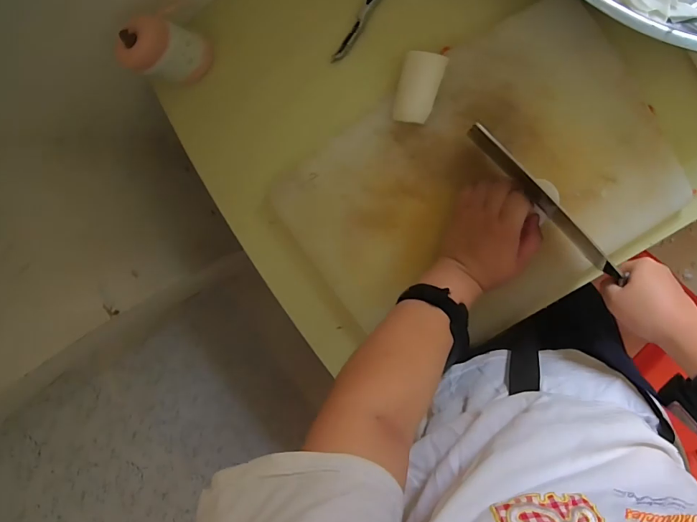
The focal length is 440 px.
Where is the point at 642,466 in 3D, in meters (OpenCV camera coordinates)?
(0.207, 0.148, 0.240)

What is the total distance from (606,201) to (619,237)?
0.048 metres

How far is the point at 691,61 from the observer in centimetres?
37.9

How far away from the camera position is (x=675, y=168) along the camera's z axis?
1.346 feet

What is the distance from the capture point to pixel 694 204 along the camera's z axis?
0.422 meters

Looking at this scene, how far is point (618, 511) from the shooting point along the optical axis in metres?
0.186

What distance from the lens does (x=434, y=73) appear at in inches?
17.93

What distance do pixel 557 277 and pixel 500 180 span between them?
0.464ft

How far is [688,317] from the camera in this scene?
304 mm

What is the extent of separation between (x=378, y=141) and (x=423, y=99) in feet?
0.227

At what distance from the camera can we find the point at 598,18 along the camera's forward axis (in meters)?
0.394

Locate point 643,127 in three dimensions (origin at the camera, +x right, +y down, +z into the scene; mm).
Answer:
(325, -171, 412)

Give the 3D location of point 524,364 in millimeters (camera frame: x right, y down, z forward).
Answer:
(173, 102, 401)

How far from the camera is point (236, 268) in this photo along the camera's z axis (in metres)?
1.002

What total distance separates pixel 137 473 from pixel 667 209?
813mm

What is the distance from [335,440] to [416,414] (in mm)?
76

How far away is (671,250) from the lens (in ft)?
3.572
